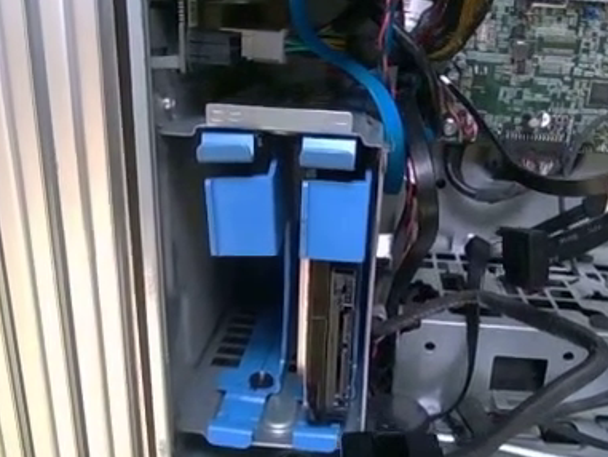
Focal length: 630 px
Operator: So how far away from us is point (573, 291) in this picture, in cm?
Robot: 30.1 centimetres
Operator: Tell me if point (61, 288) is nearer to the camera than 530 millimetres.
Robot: Yep
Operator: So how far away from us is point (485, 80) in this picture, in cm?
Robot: 30.9 centimetres
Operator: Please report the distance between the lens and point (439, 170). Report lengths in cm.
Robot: 33.2 centimetres
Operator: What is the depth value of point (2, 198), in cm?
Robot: 37.7 centimetres
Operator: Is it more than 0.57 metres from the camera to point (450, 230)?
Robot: Nope
